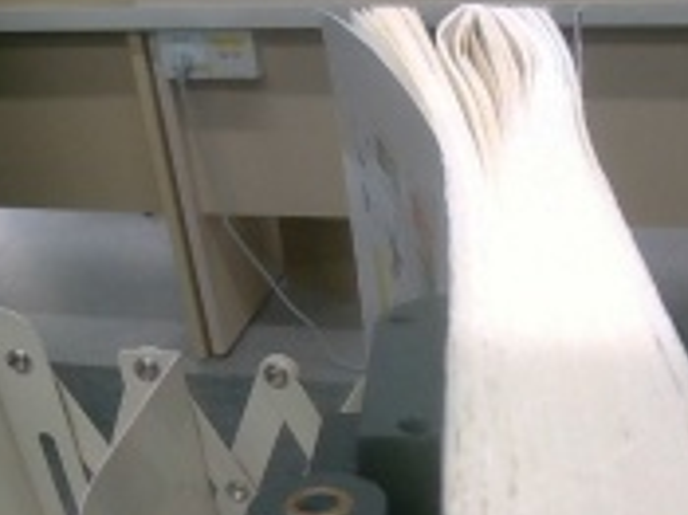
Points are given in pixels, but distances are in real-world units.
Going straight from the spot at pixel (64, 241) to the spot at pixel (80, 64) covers 94 centimeters.
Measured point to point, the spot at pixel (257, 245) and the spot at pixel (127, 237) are 66 centimeters apart.
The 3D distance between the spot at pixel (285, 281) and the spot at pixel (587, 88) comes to 87 centimeters.
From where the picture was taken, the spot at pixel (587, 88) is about 137 centimeters away.
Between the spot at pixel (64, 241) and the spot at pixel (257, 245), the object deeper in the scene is the spot at pixel (64, 241).
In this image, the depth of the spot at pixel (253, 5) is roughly 144 centimeters.
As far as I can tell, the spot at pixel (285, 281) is 199 centimeters from the camera.
